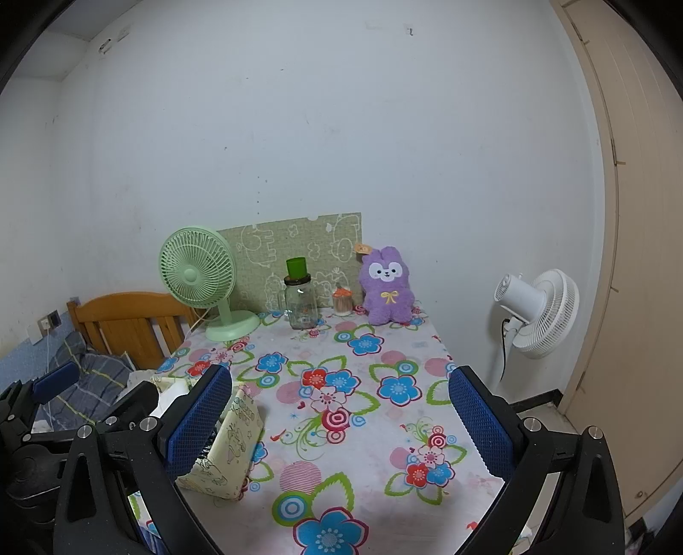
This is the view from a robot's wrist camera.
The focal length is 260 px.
Prompt: How far back from the lens is the spot at (371,336)?
Response: 63.9 cm.

Prompt: So how far away from us is the spot at (184,92) in this picture?
Response: 58.1 cm.

Prompt: How far is it from the spot at (447,282) over to the spot at (371,336)?
Response: 34.8 cm.

